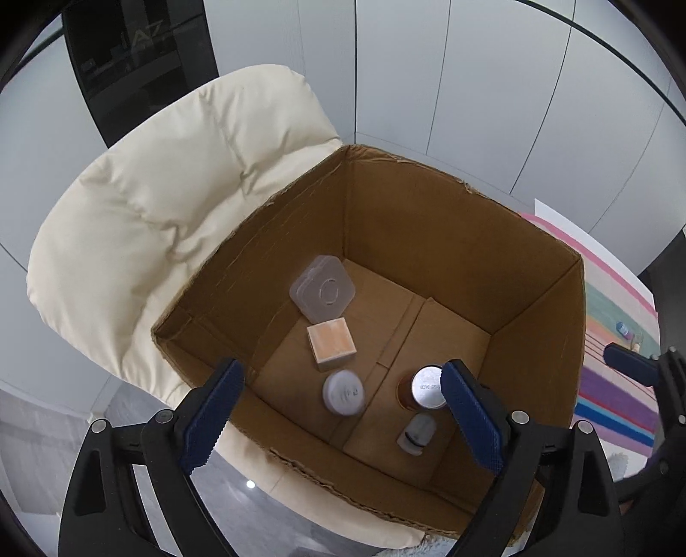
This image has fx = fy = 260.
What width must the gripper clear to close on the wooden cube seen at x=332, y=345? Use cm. 5.2 centimeters
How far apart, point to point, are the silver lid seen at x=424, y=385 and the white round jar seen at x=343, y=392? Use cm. 9.8 centimeters
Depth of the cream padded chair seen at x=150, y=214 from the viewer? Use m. 0.250 meters
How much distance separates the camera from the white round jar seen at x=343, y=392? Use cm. 30.5 centimeters
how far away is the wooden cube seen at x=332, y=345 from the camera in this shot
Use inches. 12.8 inches
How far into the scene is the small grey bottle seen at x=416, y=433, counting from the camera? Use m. 0.295 meters
